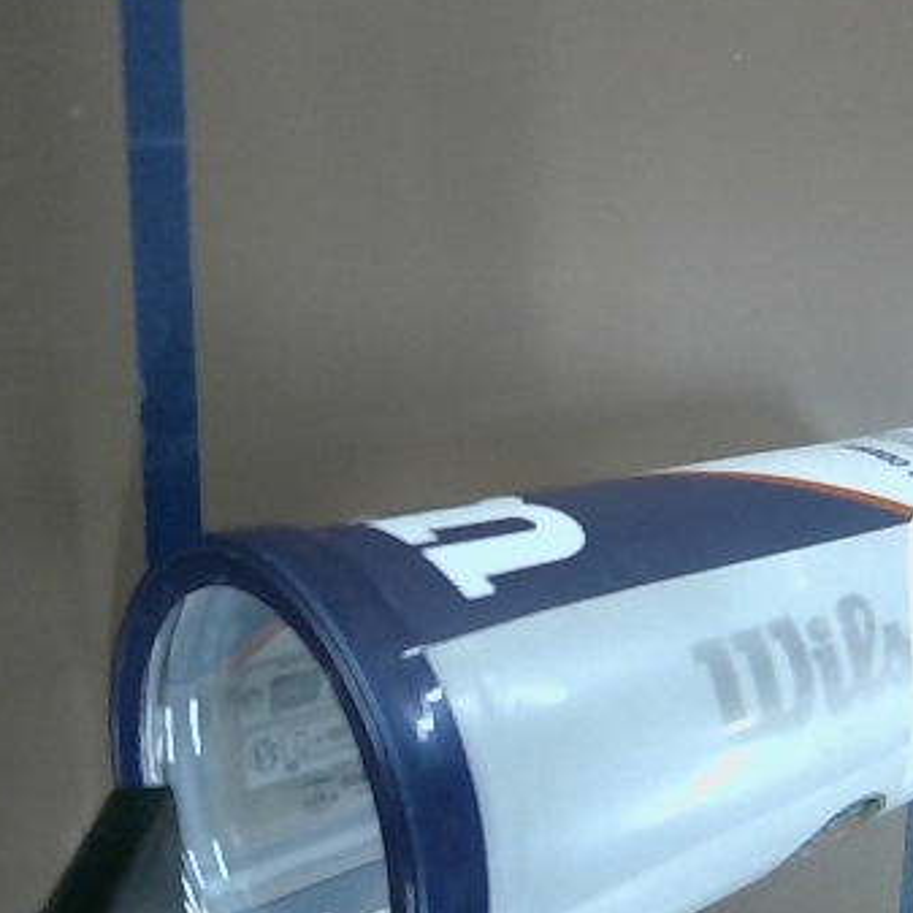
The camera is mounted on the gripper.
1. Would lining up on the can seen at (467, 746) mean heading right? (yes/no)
no
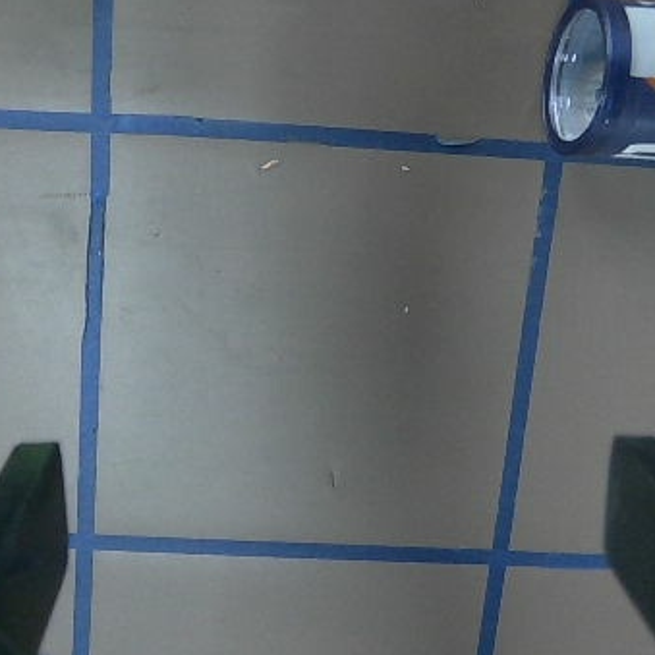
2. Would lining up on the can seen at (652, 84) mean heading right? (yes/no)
yes
